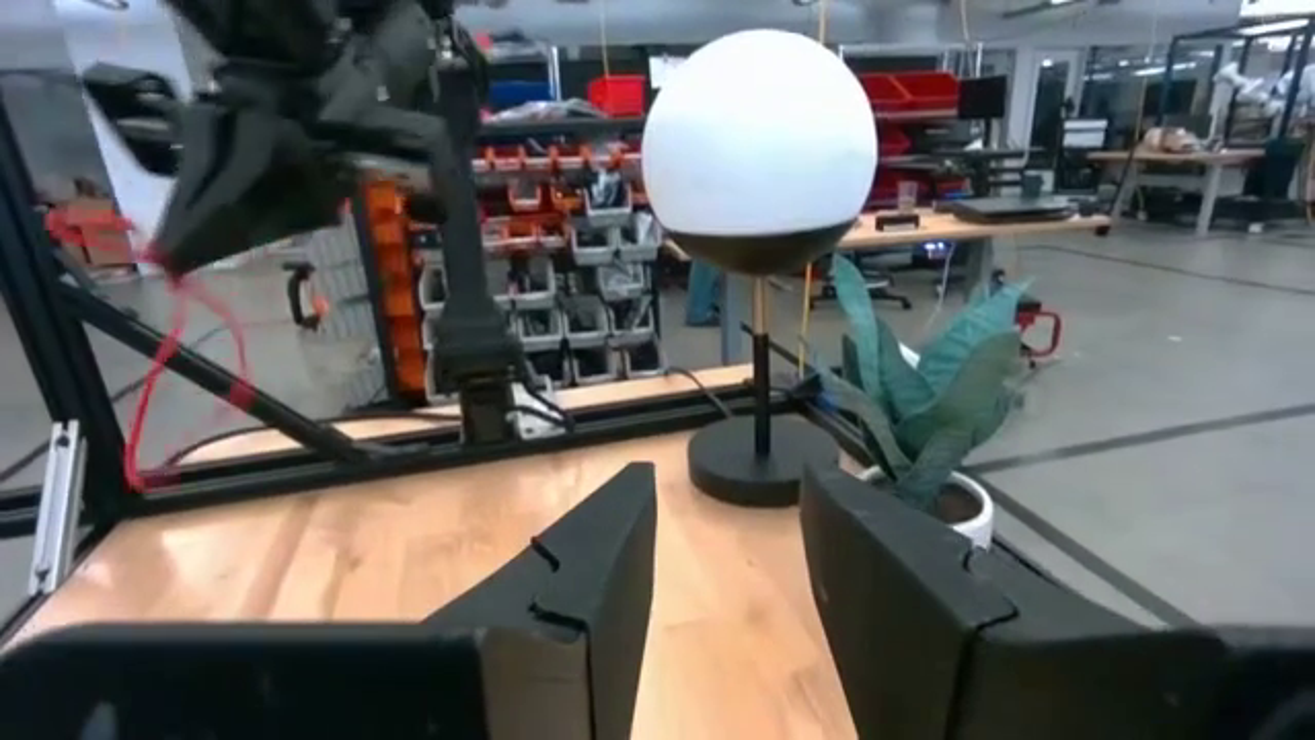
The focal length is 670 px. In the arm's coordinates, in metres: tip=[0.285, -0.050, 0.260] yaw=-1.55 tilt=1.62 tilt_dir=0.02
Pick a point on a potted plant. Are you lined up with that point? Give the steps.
Potted plant: at (925, 442)
Spot straight below the gripper: below the picture
Error right in the picture ≈ 0.154 m
Error up in the picture ≈ 0.302 m
Picture right, in the arm's axes = (cos(yaw), sin(yaw)) = (cos(-1.55), sin(-1.55)) = (0.021, -1.000)
Picture up, in the arm's axes = (-sin(yaw), cos(yaw)) = (1.000, 0.021)
Move = error right × picture right + error up × picture up = 0.154 × (0.021, -1.000) + 0.302 × (1.000, 0.021) = (0.305, -0.148) m
Target = tip + move = (0.285, -0.050) + (0.305, -0.148) = (0.590, -0.198) m
Distance to move = √(0.305² + (-0.148)²) = 0.339 m
Lined up (within 0.02 m)? 0.339 ≥ 0.02, so no
